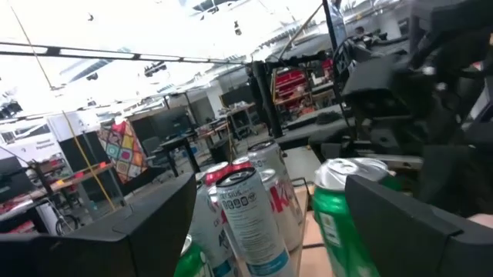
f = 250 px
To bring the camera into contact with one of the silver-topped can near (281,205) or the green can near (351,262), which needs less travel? the green can
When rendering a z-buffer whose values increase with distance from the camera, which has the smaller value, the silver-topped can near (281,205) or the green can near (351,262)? the green can
